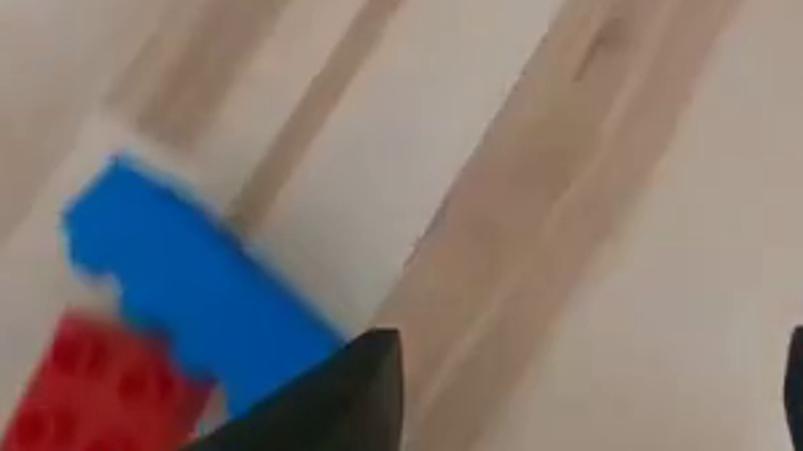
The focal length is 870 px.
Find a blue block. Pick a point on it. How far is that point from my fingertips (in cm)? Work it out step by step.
Where the fingertips would meet: at (602, 362), depth ≈ 10.9 cm
Blue block: at (245, 334), depth ≈ 17.4 cm
Forward = object depth - fingertip depth = 17.4 - 10.9 = 6.5 cm
Right of the fingertips ≈ -6.5 cm
Down from the fingertips ≈ 0.6 cm
Distance = √(forward² + right² + down²) = √(6.5² + (-6.5)² + 0.6²) = 9.2 cm
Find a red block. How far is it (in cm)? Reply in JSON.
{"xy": [108, 412], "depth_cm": 17.9}
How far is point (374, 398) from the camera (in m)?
0.087
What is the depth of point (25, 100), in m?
0.217
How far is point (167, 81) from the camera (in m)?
0.217
